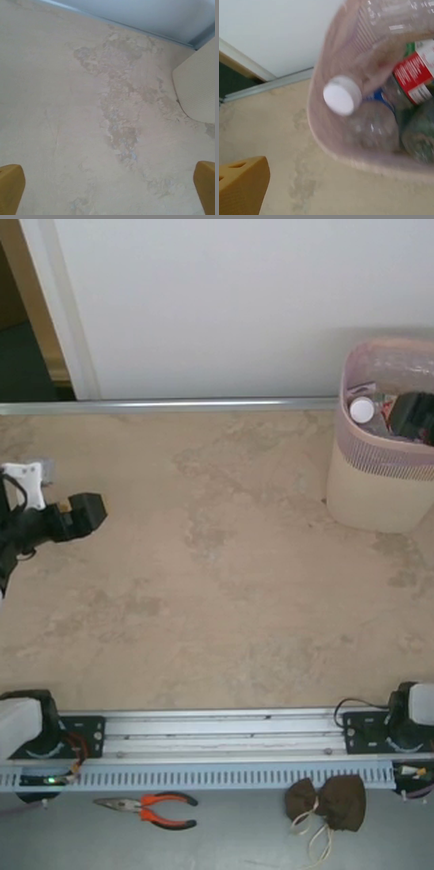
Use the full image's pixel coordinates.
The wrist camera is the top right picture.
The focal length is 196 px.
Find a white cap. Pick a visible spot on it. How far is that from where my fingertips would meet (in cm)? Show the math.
Where the fingertips would meet: at (355, 165), depth: about 9.4 cm
White cap: at (342, 95), depth: about 20.2 cm
Ahead = object depth - fingertip depth = 20.2 - 9.4 = 10.8 cm
Right of the fingertips: about -1.3 cm
Down from the fingertips: about -3.3 cm
Distance = sqrt(ahead^2 + right^2 + down^2) = sqrt(10.8^2 + (-1.3)^2 + (-3.3)^2) = 11.4 cm
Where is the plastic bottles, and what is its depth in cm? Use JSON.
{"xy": [424, 71], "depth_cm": 23.4}
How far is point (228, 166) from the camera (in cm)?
8.0
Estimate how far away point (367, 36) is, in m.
0.313
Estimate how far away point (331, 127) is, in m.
0.229
